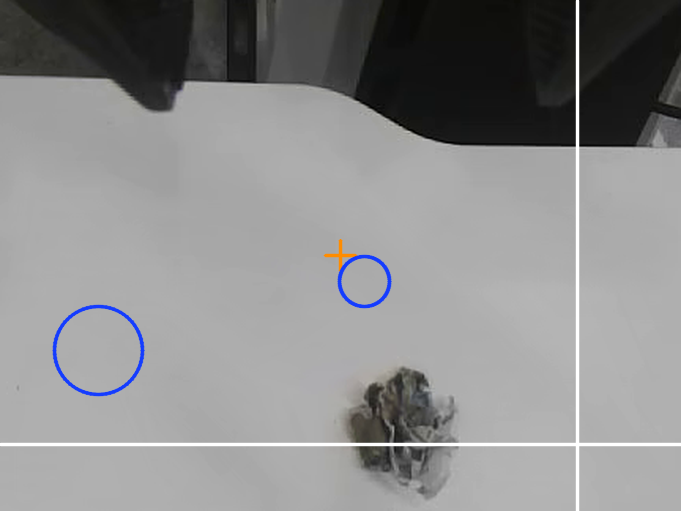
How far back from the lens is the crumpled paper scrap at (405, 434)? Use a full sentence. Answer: From the lens, the crumpled paper scrap at (405, 434) is about 244 mm away.
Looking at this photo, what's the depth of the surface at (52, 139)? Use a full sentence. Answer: The camera is separated from the surface at (52, 139) by 281 mm.
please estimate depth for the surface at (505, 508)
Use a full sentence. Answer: From the viewpoint of this photo, the surface at (505, 508) is 266 mm away.
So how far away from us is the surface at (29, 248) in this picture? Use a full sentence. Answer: The photo places the surface at (29, 248) at a depth of 269 mm.
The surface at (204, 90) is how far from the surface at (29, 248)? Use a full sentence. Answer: Taking depth into account, the surface at (29, 248) and the surface at (204, 90) are 85 mm apart.
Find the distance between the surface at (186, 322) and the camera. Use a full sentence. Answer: The surface at (186, 322) appears at a camera distance of 269 mm.
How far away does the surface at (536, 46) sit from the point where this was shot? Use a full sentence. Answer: The depth of the surface at (536, 46) is 110 mm.
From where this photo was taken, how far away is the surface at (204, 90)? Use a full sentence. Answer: From the viewpoint of this photo, the surface at (204, 90) is 294 mm away.
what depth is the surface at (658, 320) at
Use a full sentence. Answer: In camera coordinates, the surface at (658, 320) has a depth of 293 mm.
